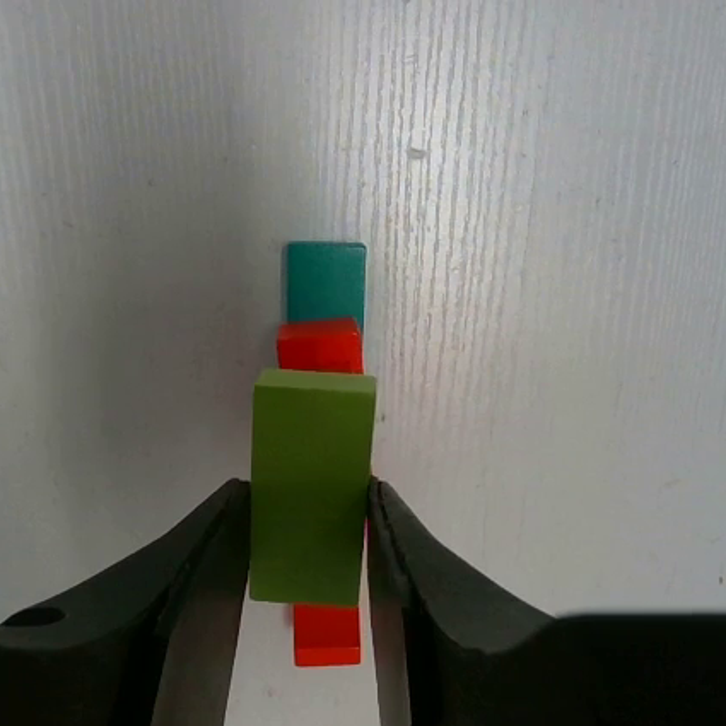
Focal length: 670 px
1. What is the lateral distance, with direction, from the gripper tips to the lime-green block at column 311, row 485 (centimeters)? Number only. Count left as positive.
-0.1
